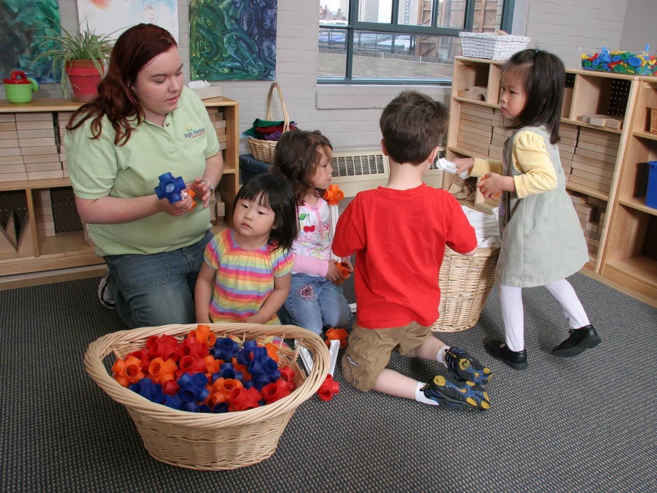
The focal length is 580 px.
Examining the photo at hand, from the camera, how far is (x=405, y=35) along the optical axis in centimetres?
440

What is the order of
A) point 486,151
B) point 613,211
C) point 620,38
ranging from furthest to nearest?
point 620,38 > point 486,151 > point 613,211

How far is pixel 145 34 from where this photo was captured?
171 cm

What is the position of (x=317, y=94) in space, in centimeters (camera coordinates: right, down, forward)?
(-7, -95, 361)

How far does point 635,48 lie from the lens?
443 centimetres

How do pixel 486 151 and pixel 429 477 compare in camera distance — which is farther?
pixel 486 151

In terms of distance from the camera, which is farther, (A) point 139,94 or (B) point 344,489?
(A) point 139,94

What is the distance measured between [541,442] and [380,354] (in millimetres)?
545

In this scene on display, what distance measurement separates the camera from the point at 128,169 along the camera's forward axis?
1.89m

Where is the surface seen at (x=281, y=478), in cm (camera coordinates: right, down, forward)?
(-13, 62, 154)

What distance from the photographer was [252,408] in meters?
1.41

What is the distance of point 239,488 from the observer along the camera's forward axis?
4.92 feet

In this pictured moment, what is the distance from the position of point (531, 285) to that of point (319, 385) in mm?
945

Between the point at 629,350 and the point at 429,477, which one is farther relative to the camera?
the point at 629,350

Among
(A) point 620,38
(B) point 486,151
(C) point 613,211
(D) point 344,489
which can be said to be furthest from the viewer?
(A) point 620,38

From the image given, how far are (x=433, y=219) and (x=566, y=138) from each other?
1.77 metres

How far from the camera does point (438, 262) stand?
186cm

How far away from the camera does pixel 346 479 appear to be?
5.10 ft

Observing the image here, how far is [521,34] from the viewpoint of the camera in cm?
414

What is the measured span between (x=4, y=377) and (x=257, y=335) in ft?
2.88

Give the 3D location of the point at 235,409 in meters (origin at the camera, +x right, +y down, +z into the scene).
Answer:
(-0.23, 0.41, 1.46)

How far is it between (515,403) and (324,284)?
0.82 meters

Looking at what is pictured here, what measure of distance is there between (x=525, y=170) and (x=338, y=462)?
1.09 metres
